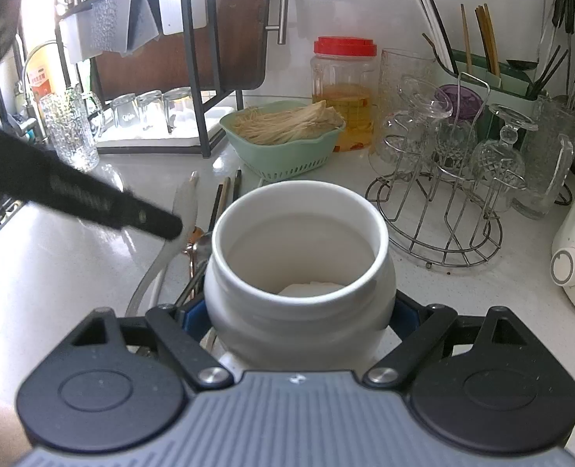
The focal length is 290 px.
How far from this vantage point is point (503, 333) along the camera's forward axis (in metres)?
0.070

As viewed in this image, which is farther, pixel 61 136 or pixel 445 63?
pixel 61 136

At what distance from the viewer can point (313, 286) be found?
0.135m

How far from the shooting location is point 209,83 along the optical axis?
16.24 inches

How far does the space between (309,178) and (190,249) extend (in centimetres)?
17.4

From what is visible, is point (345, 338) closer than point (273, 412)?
No

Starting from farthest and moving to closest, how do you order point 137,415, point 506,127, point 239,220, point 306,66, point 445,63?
1. point 306,66
2. point 445,63
3. point 506,127
4. point 239,220
5. point 137,415

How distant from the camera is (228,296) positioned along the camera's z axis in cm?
8.5

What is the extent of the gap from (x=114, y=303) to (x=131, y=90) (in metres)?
0.430

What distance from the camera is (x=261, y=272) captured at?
12.9cm

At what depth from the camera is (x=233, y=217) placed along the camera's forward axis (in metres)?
0.106

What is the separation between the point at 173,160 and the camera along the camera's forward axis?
0.413m

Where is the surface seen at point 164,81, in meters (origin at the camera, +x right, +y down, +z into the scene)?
(-0.222, -0.267, 0.430)

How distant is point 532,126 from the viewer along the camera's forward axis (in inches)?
7.65

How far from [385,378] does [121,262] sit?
28.6 centimetres

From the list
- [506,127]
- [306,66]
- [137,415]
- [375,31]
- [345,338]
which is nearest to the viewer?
[137,415]

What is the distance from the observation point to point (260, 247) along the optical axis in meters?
0.124

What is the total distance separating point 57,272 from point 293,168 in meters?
0.312

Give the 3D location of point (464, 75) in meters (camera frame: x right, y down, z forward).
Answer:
(0.243, -0.217, 0.298)

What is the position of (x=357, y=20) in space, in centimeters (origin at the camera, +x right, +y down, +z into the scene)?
(10.8, -33.5, 35.5)

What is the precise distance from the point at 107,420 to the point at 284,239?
100 millimetres

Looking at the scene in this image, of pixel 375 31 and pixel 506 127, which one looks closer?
pixel 506 127

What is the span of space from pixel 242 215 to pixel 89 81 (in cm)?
62.7
